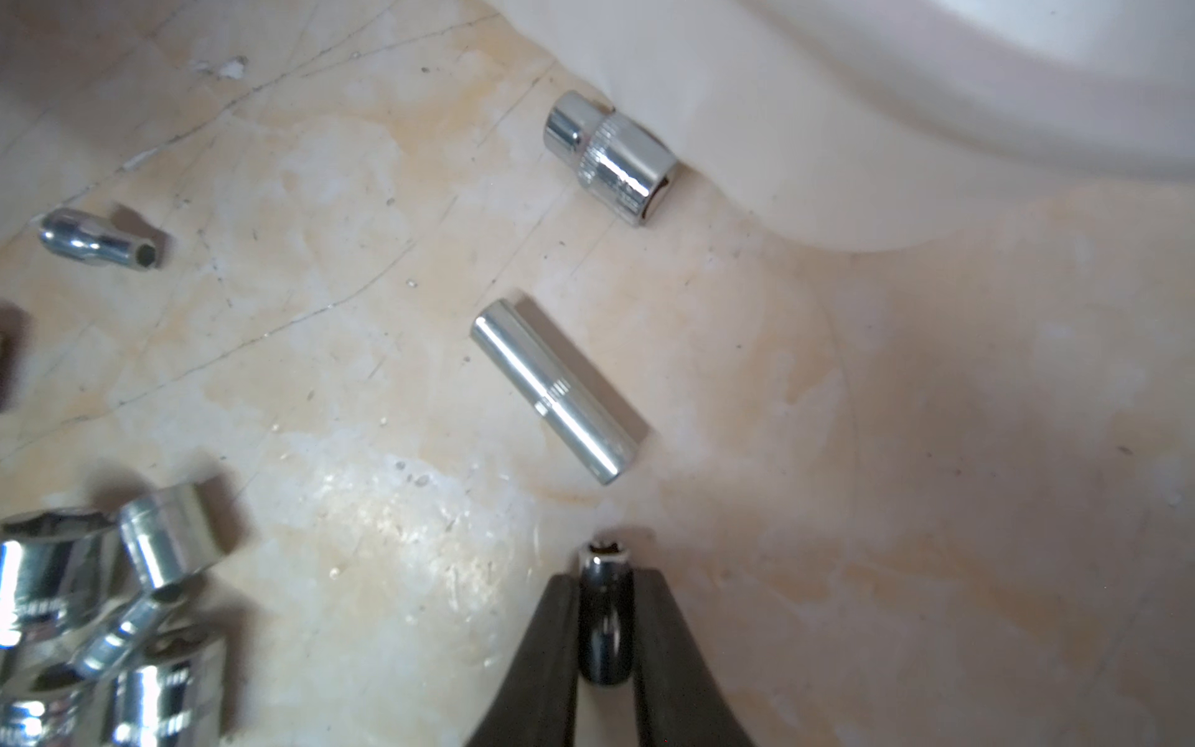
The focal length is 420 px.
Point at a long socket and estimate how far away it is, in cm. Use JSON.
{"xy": [561, 390], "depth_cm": 9.5}
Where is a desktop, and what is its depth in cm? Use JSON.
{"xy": [905, 454], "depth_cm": 10.2}
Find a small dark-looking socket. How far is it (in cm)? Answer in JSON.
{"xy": [605, 634], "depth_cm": 8.8}
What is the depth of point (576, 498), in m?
0.103
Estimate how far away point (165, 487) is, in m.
0.095
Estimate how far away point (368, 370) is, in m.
0.105
